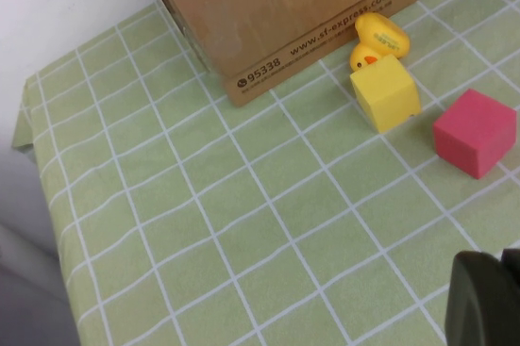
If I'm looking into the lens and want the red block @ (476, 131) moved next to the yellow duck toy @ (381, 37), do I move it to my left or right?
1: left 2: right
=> 2: right
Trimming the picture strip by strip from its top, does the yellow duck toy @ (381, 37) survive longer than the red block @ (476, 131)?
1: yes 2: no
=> 2: no
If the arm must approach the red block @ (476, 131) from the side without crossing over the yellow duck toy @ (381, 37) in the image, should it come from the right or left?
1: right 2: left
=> 1: right
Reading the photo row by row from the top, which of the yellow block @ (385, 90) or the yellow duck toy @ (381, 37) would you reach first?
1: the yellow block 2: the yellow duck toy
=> 2: the yellow duck toy
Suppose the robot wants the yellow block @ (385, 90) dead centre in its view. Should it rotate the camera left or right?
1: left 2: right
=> 2: right
